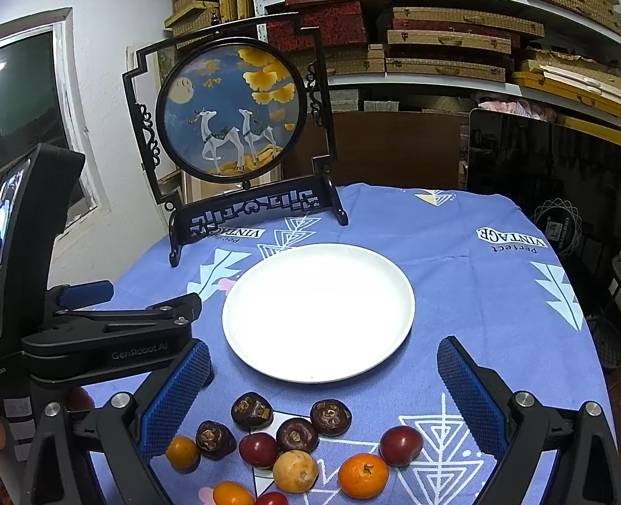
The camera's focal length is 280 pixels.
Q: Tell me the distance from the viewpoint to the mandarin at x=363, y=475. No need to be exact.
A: 18 cm.
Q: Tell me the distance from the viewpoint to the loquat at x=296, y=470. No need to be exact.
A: 19 cm.
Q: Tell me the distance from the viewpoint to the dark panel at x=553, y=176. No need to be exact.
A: 83 cm.
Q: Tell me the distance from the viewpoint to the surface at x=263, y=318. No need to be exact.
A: 38 cm.
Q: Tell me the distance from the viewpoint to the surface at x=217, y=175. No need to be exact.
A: 55 cm.
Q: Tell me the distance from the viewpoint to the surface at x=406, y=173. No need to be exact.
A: 118 cm.
